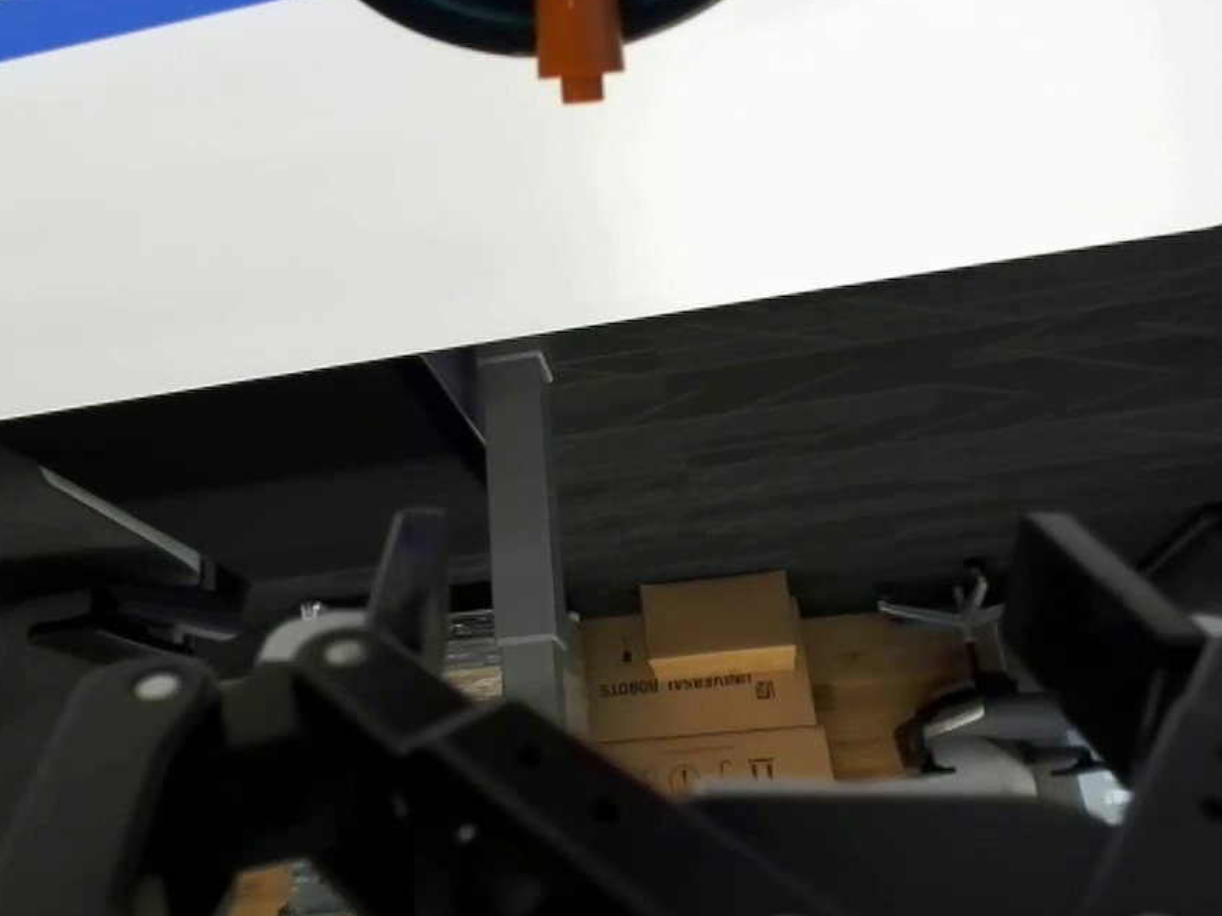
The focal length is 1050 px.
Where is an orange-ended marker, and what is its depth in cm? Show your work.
Position in the image: (579, 20)
Edge pixels: (535, 10), (618, 5)
Size in the image = sqrt((618 - 535)^2 + (10 - 5)^2) = 83 px
True size ≈ 1.6 cm
Distance from the camera = focal length * true size / size in the image = 1050 * 1.6 / 83 = 20.2 cm
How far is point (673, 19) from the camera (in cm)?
21.9
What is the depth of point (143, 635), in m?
1.360
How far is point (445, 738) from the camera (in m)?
0.093
